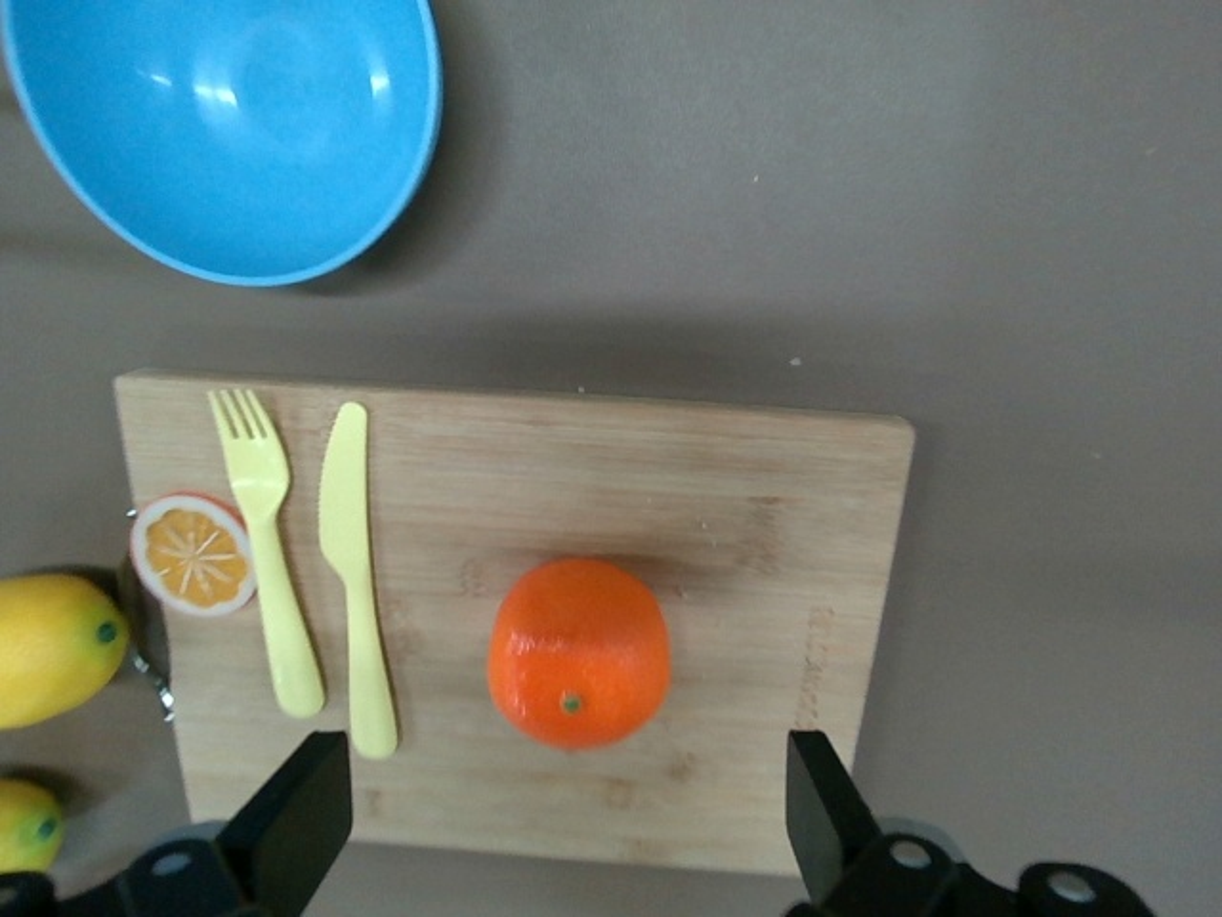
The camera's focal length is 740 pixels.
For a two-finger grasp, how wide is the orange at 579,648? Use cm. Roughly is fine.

about 7 centimetres

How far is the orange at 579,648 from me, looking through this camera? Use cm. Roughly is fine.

about 28 centimetres

